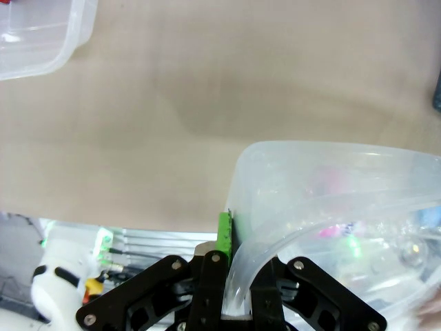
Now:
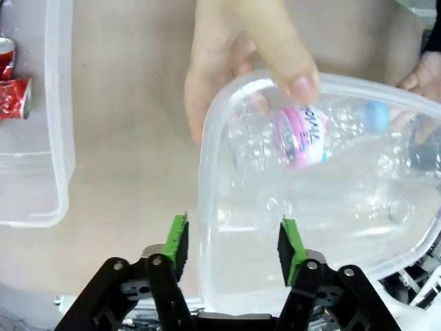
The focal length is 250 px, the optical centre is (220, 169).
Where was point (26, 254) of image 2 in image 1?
[13, 159]
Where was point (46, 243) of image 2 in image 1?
[37, 143]
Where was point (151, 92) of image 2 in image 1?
out of view
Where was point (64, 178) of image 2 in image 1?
[80, 15]
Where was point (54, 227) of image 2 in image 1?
[50, 119]
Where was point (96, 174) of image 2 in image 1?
[112, 49]
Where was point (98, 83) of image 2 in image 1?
out of view
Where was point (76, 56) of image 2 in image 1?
out of view
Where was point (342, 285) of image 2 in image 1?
on the gripper
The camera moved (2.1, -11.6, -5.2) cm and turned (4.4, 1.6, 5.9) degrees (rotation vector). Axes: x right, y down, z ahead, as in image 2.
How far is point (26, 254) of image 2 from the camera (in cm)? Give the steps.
Same point in image 1: (13, 159)
Lens distortion: too large to triangulate
Estimated depth ≈ 34.6 cm
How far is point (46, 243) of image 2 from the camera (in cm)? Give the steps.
Same point in image 1: (37, 143)
Lens distortion: too large to triangulate
Estimated depth ≈ 34.5 cm
